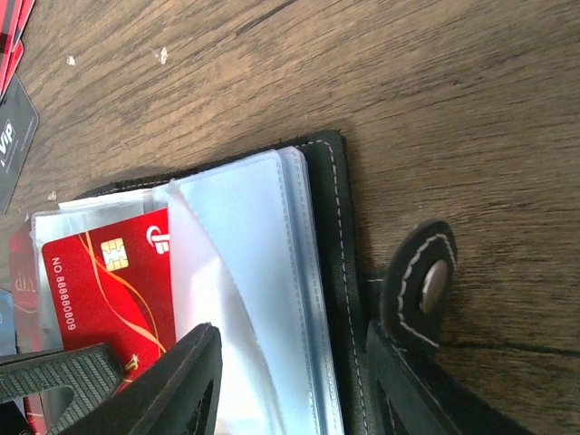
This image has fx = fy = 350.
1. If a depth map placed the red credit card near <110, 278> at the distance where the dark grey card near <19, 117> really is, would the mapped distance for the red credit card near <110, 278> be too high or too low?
too high
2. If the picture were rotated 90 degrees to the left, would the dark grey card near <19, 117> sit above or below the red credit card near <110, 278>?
below
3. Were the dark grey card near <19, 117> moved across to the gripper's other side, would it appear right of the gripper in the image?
yes
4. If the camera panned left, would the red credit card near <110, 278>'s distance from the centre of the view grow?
no
